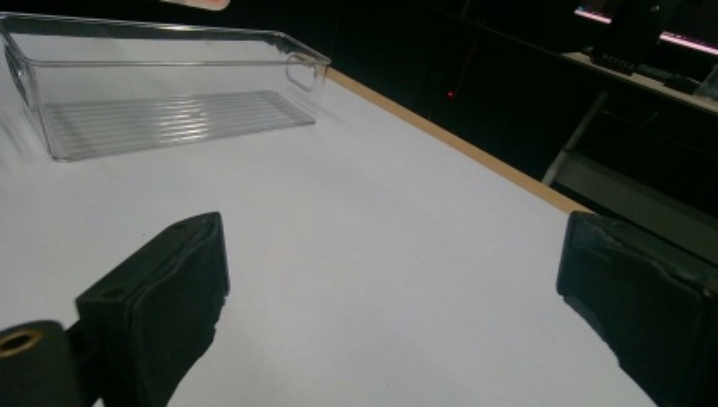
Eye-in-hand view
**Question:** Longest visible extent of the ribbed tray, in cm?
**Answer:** 24.0 centimetres.

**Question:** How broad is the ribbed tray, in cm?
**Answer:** 4.0 centimetres.

